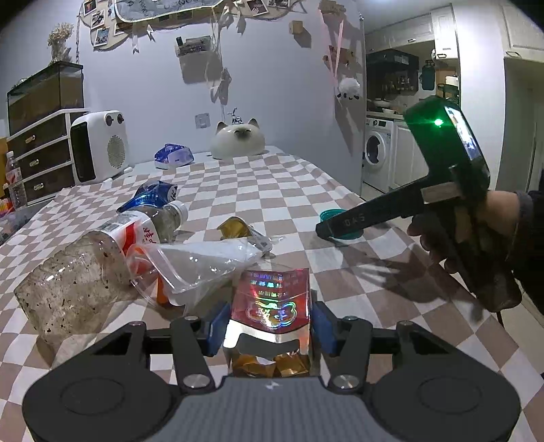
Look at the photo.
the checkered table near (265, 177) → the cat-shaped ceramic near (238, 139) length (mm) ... 283
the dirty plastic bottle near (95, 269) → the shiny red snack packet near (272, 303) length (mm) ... 153
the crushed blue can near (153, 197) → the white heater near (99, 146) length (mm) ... 496
